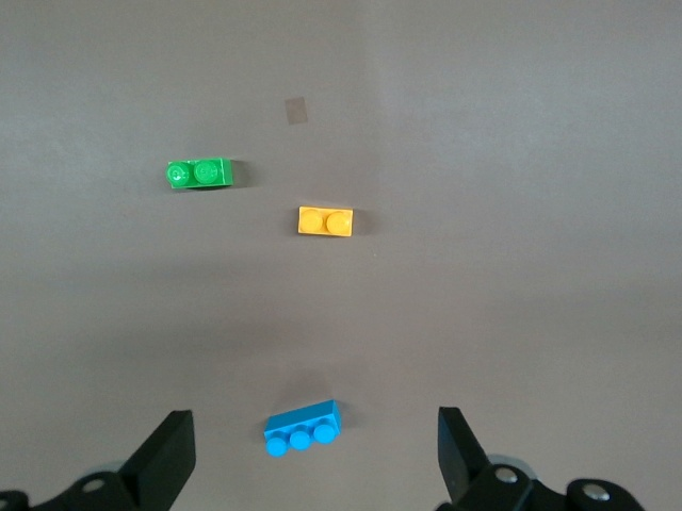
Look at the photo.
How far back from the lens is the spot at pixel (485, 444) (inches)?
22.9 in
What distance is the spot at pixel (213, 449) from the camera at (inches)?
22.9 in
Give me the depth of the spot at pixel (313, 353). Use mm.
553 mm
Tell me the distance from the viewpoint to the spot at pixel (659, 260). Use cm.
52.2 cm
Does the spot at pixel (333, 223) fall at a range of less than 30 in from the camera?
yes
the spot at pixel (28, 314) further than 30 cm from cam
yes
